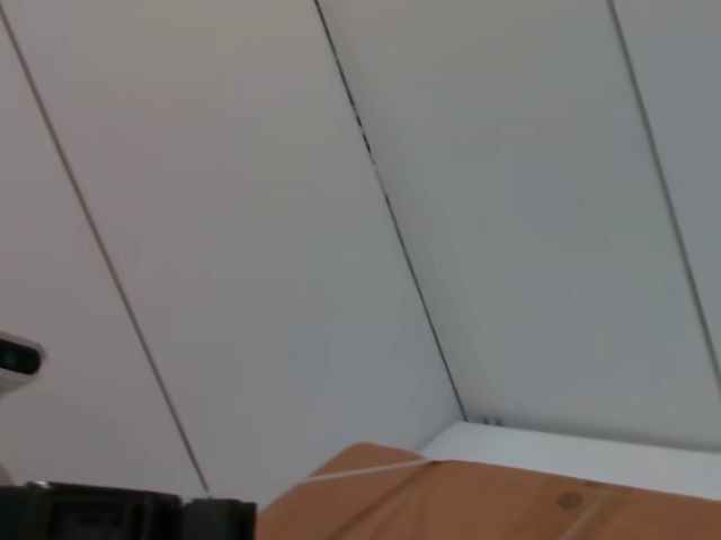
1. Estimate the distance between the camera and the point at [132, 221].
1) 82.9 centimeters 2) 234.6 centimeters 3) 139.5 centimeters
1
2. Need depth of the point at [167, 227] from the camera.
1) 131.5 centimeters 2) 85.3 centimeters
2
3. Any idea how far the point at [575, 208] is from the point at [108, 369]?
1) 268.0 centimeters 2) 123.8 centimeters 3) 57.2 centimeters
3
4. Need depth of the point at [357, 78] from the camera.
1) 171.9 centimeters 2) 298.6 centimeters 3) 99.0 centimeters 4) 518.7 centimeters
3
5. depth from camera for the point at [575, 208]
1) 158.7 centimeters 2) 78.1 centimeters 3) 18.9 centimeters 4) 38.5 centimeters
2
